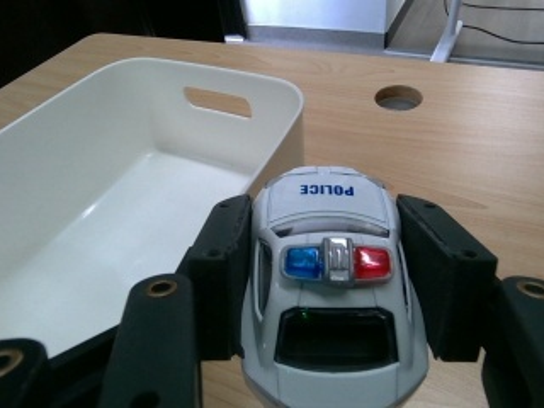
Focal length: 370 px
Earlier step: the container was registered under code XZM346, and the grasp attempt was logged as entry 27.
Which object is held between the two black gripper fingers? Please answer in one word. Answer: Car
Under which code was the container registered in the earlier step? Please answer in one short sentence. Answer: The container was registered under code XZM346.
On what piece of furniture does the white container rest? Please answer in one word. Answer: Table
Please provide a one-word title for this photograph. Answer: Grasping
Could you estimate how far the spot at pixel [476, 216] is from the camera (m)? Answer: Around 0.270 m
